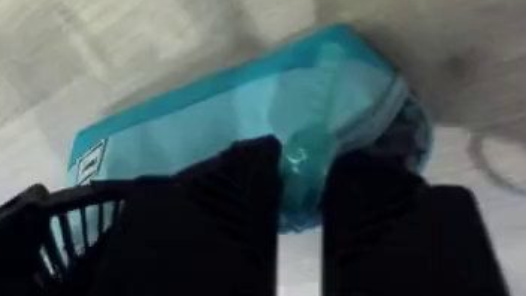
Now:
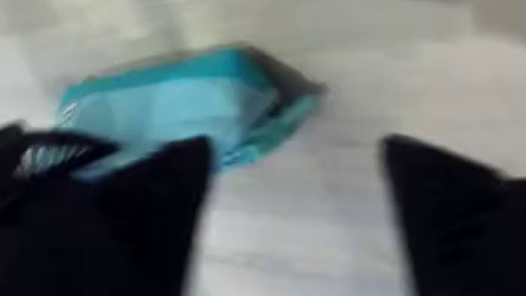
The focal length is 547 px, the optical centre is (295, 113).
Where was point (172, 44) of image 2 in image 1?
[241, 38]
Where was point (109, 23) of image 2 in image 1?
[149, 41]
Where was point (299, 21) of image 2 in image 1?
out of view
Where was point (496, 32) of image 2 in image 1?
out of view
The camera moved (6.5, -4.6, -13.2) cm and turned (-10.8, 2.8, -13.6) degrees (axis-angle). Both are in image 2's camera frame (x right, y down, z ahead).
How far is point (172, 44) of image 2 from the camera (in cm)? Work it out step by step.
Match in image 1: (241, 38)
Lens distortion: small
Without the rotation = (241, 38) rotated by (10.8, -2.8, 13.6) degrees = (244, -86)
Shift in y = -86 − 44 = -130 px
Pixels from centre = -86 − 113 = -199 px
Depth = (focal length × move down − pixels from centre × move ahead) ÷ shift = (547 × (-4.6) − (-199) × (-13.2)) ÷ (-130) = (-2516.2 − 2626.8) ÷ (-130) = -5143 ÷ (-130) = 39.6 cm
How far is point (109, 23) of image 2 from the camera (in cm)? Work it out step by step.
Match in image 1: (149, 41)
Lens distortion: small
Without the rotation = (149, 41) rotated by (10.8, -2.8, 13.6) degrees = (147, -107)
Shift in y = -107 − 23 = -130 px
Pixels from centre = -107 − 113 = -220 px
Depth = (focal length × move down − pixels from centre × move ahead) ÷ shift = (547 × (-4.6) − (-220) × (-13.2)) ÷ (-130) = (-2516.2 − 2904) ÷ (-130) = -5420.2 ÷ (-130) = 41.7 cm
